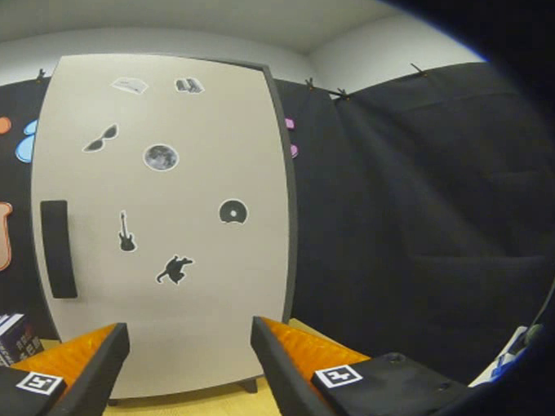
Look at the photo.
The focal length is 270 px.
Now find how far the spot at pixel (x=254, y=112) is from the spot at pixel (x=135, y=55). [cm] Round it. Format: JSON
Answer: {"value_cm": 16}
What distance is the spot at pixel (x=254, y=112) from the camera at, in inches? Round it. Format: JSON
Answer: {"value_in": 12}
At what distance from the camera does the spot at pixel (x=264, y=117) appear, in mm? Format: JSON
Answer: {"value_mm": 311}
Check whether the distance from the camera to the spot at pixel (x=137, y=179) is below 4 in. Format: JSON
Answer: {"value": false}
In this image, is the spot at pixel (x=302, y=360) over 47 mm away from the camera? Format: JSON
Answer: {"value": true}
